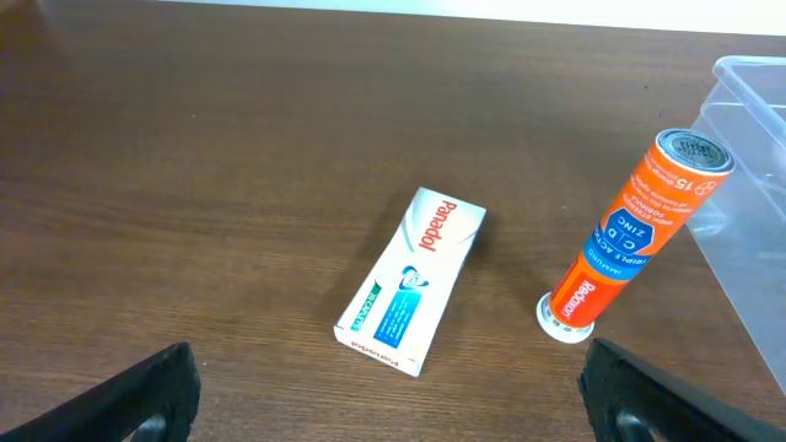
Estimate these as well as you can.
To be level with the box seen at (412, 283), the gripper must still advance 12.2 cm.
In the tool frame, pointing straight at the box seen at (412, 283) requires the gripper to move down.
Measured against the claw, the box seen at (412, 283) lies right.
